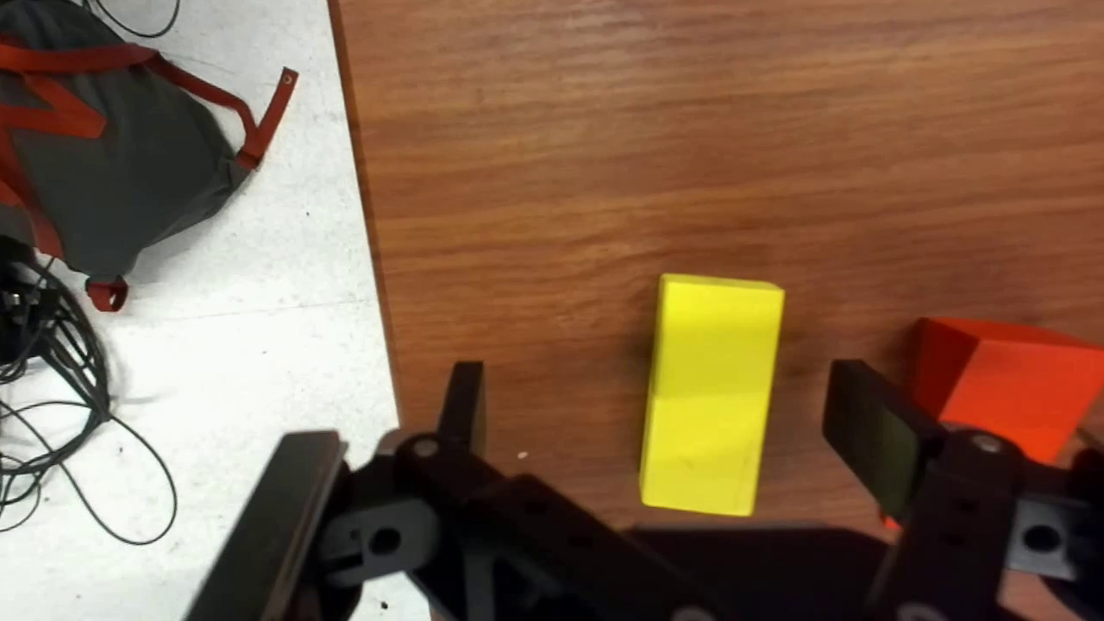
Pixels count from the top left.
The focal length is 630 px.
Question: Give me a length estimate for the yellow block.
Answer: 6.1 cm.

Question: How much is the width of the yellow block?
Answer: 2.9 cm.

Question: Say the depth of the yellow block.
Answer: 15.2 cm.

Question: Let me know the depth of the grey bag.
Answer: 78.3 cm.

